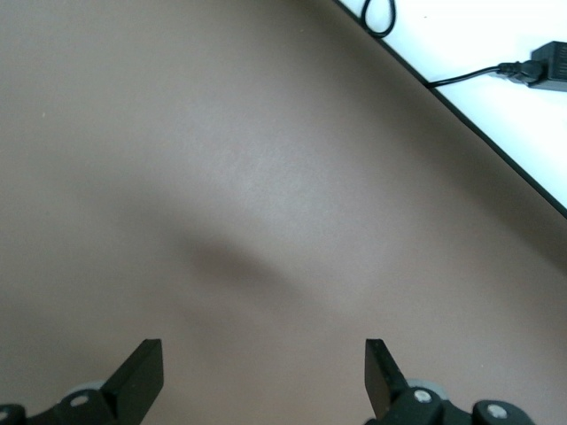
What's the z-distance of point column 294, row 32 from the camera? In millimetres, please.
~371 millimetres
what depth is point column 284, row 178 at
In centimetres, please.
~37.9 centimetres
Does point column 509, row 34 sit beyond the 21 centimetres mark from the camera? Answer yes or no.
Yes
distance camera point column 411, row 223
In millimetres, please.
~402 millimetres
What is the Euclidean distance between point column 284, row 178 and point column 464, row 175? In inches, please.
~8.5 inches
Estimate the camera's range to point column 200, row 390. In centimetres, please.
~37.9 centimetres
